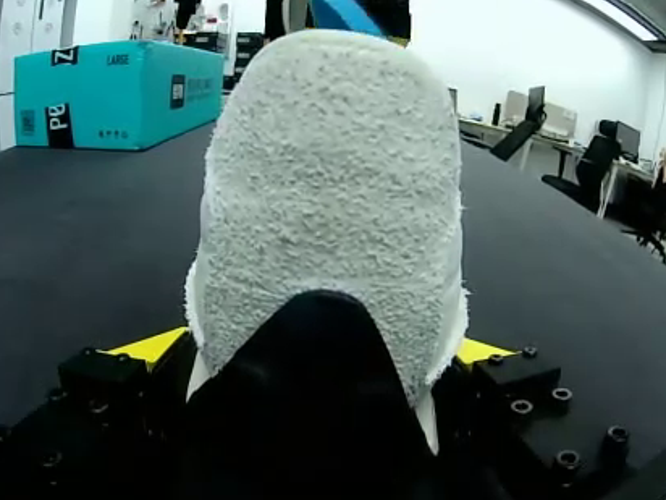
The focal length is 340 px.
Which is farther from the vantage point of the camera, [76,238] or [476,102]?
[476,102]

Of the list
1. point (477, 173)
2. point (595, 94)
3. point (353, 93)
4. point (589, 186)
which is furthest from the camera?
point (595, 94)

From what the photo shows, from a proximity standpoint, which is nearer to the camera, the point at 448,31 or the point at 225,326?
the point at 225,326

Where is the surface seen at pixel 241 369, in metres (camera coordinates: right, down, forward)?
(-0.018, 0.025, 0.066)

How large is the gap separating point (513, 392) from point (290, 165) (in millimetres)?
70

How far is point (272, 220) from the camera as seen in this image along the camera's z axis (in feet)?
0.221

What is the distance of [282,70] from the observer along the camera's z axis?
0.198ft

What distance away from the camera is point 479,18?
8.690 ft

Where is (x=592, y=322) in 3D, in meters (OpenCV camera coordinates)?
(0.178, 0.056, 0.182)

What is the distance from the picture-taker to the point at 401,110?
6.3 cm

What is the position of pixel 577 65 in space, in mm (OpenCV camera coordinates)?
(2949, -2011, 2801)

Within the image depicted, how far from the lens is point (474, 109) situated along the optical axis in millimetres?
3068

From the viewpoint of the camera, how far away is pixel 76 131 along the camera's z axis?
37.5 cm

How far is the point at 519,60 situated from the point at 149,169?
3823 millimetres

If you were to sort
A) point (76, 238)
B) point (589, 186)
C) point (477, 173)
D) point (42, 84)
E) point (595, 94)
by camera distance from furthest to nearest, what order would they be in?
point (595, 94), point (589, 186), point (477, 173), point (42, 84), point (76, 238)

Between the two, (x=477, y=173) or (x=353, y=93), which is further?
(x=477, y=173)

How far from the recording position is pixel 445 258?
7.1 centimetres

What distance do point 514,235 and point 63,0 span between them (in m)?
3.840

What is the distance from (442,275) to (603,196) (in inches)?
170.89

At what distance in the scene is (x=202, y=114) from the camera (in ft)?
2.017

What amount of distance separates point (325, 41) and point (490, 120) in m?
3.584

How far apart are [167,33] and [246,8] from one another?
87.5cm

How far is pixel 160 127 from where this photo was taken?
1.448 feet
